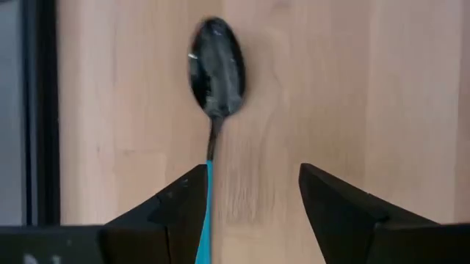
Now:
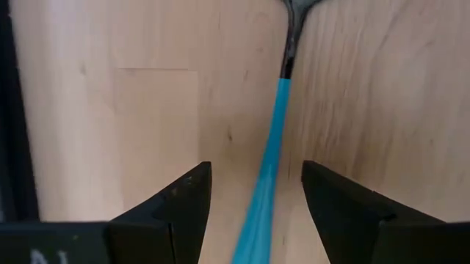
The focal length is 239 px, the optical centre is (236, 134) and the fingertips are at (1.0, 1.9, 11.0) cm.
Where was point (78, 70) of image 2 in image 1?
[95, 148]
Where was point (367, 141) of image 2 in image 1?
[260, 196]
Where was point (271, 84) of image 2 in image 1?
[203, 163]
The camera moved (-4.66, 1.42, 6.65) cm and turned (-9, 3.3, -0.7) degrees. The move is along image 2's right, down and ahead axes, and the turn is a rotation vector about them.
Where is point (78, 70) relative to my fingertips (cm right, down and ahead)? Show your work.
Same point in image 1: (95, 148)
Lens distortion: small, but there's too little parallax to triangulate reliably
Depth ≈ 12.5 cm
Right of the camera = (x - centre x) · depth / focal length = (78 - 236) · 12.5 / 239 = -8.3 cm
Down from the camera = (y - centre y) · depth / focal length = (70 - 134) · 12.5 / 239 = -3.3 cm
From the fingertips = (right, down, depth) - fingertips = (-8.3, -3.3, 12.5) - (1.0, 1.9, 11.0) = (-9.3, -5.2, 1.5) cm
Between the fingers? no
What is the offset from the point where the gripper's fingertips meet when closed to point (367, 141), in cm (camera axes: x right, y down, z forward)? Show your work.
Same point in image 1: (260, 196)
Lens distortion: small
Without the rotation = (260, 196) rotated by (9, -3.3, 0.7) degrees = (245, 157)
Disparity in x = 245 - 367 = -122 px
Pixels from centre = 245 - 236 = 9 px
Depth = (focal length · move right - pixels from centre · move ahead) / disparity = (239 · (-4.66) - 9 · 6.65) / (-122) = (-1113.74 - 59.85) / (-122) = -1173.59 / (-122) = 9.6 cm
Right of the camera = (x - centre x) · depth / focal length = (367 - 236) · 9.6 / 239 = 5.3 cm
Down from the camera = (y - centre y) · depth / focal length = (141 - 134) · 9.6 / 239 = 0.3 cm
From the fingertips = (right, down, depth) - fingertips = (5.3, 0.3, 9.6) - (1.0, 1.9, 11.0) = (4.3, -1.6, -1.4) cm
Between the fingers? no
